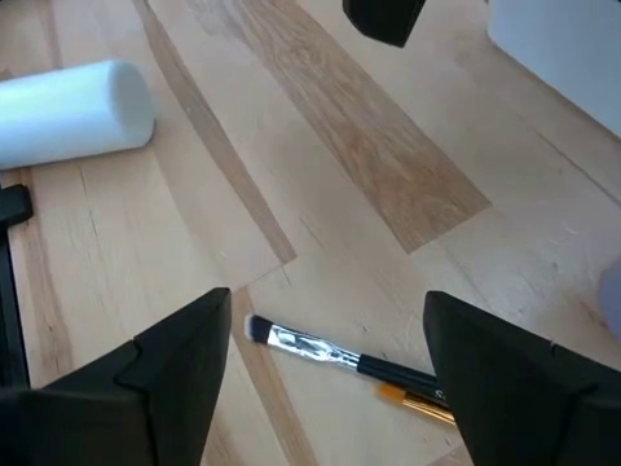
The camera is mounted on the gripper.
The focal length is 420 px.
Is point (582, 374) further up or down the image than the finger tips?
In the image, point (582, 374) appears further down.

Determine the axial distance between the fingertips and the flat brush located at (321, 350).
Still 5.2 cm.

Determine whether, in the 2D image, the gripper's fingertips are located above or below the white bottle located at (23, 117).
The gripper's fingertips appear below the white bottle located at (23, 117) in the 2D image.

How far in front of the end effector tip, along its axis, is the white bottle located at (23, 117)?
Still 14.0 cm.

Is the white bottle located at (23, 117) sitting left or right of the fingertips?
The white bottle located at (23, 117)? left.

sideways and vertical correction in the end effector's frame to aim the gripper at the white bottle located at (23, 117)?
You'd move 15.6 cm to the left and 3.6 cm up.

